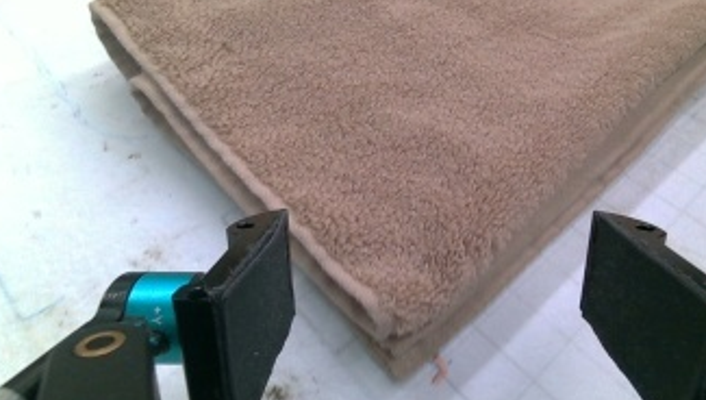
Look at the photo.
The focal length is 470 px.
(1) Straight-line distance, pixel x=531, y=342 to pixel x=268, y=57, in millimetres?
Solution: approx. 155 millimetres
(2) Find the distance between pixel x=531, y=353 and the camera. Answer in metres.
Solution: approx. 0.145 metres
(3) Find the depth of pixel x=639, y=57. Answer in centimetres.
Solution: approx. 19.7 centimetres
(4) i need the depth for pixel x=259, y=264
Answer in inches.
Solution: approx. 3.3 inches
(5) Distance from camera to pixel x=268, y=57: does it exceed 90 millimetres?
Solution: yep
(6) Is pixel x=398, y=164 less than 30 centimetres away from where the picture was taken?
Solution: yep
